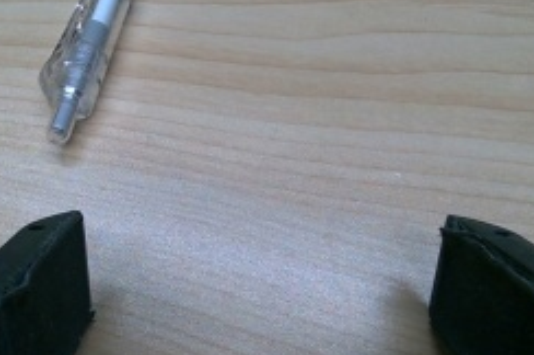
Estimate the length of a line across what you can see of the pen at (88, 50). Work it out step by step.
Actual size ≈ 1.5 cm
Edge pixels: (59, 40), (110, 58)
Size in pixels = √((110 - 59)² + (58 - 40)²) = 54 px
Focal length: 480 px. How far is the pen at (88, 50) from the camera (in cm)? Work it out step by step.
Depth = focal length × actual size / size in pixels = 480 × 1.5 / 54 = 13.3 cm
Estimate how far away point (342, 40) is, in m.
0.142
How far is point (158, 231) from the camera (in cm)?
11.2
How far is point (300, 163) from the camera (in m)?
0.122
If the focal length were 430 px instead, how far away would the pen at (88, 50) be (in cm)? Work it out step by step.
Depth = focal length × actual size / size in pixels = 430 × 1.5 / 54 = 11.9 cm
